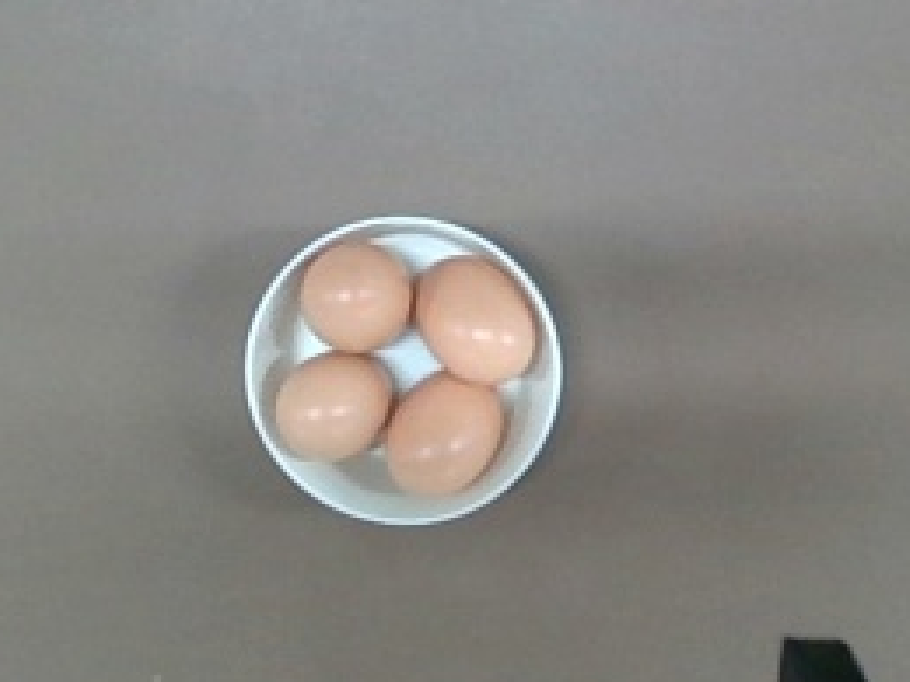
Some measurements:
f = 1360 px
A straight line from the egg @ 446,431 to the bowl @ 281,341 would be 0.075 m long.
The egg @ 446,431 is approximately 0.043 m in width.
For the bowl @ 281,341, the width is 0.120 m.
